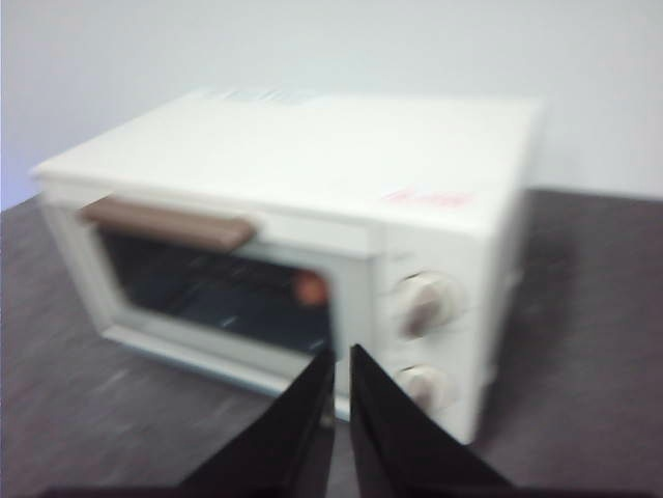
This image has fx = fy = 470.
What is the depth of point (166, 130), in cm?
41.0
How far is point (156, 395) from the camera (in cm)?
43.1
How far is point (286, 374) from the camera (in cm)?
38.5
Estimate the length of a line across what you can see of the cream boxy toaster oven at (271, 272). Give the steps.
Real size ≈ 27.5 cm
Edges: (258, 388), (292, 95)
Apparent size = √((292 − 258)² + (388 − 95)²) = 295 px
